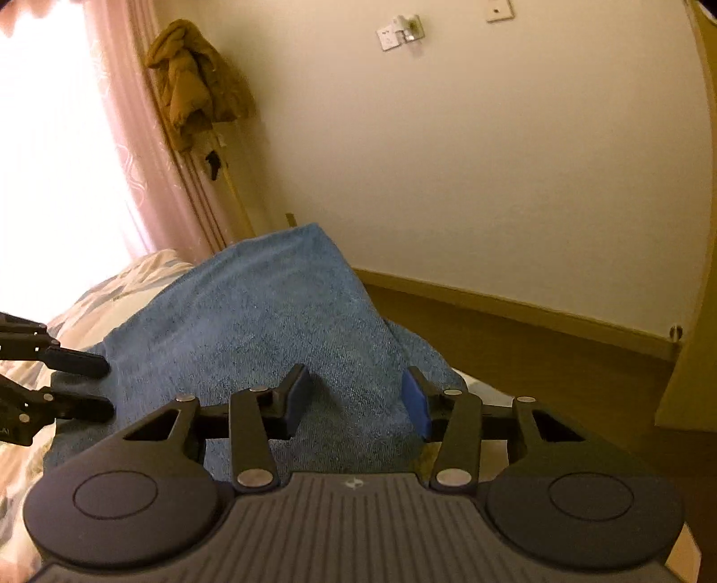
depth from camera for the spot at (591,60)
Report lengths in cm.
54.1
Could you estimate how far the spot at (472,228) is from the camera? Report lengths in cm.
115.7
How far into the scene is the spot at (555,319), counting from the camera? Report lengths in cm.
105.7
What depth would a depth sensor at the camera report for the spot at (413,219)? Report lengths in cm.
132.0
Measure how far the spot at (555,319) and the spot at (88,318) are from each other. Report lengths in cm.
132.8
Find the distance between the spot at (472,228) and the spot at (591,60). Report lengths in cm.
75.0
Quick one: depth of the spot at (502,358)? Report lengths in cm.
103.9
